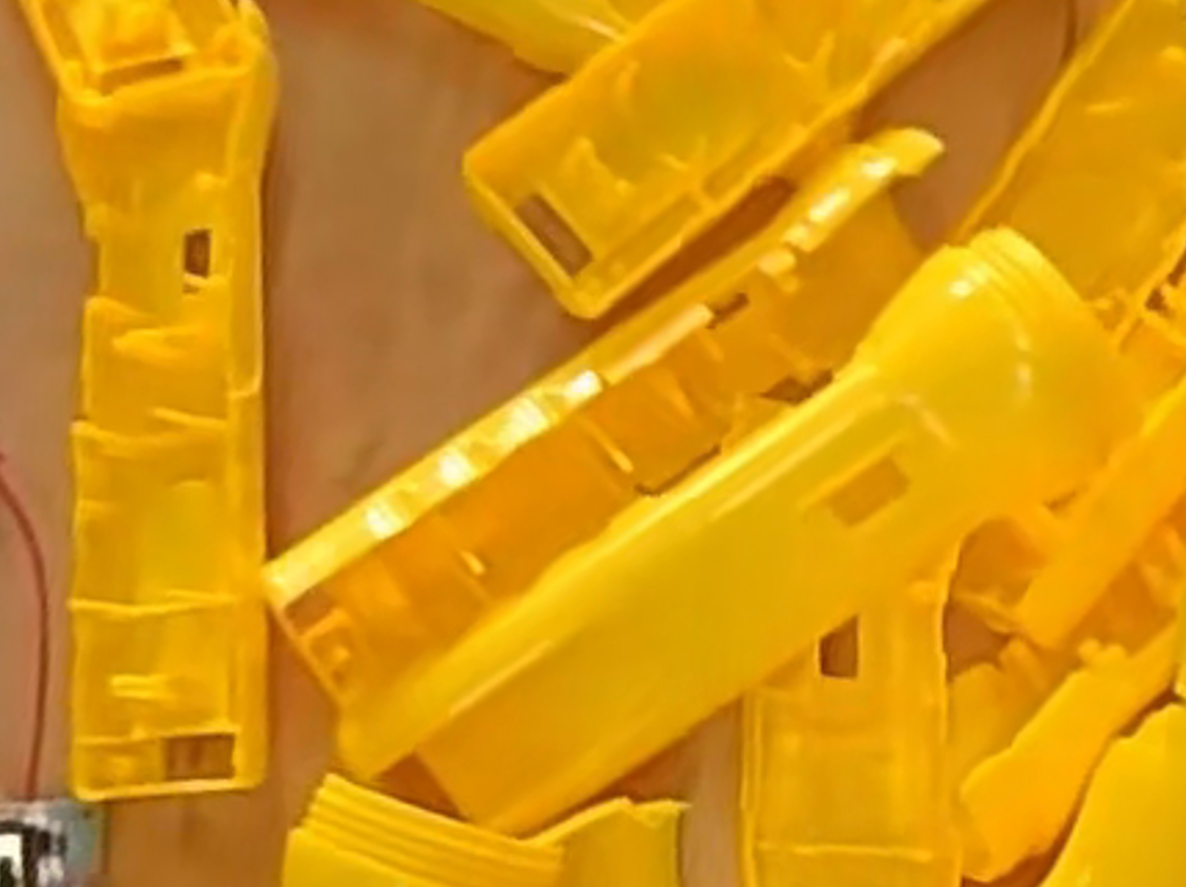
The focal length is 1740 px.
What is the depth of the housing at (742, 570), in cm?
33.5
